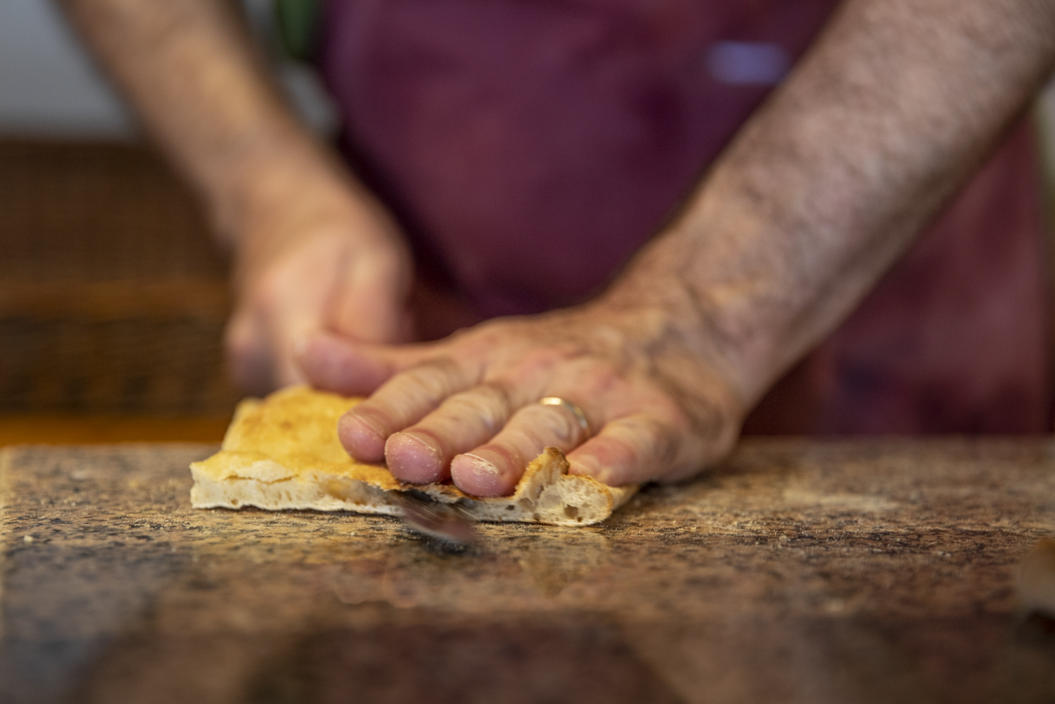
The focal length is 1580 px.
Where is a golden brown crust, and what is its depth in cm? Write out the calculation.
Pixel: (332, 480)
Opposite edges: (191, 466), (623, 503)
Size in the image = √((623 - 191)² + (503 - 466)²) = 434 px
Physical size ≈ 15.0 cm
Depth = focal length · physical size / size in the image = 1580 · 15.0 / 434 = 54.6 cm
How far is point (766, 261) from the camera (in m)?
0.696
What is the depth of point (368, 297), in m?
0.746
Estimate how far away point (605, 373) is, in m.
0.615
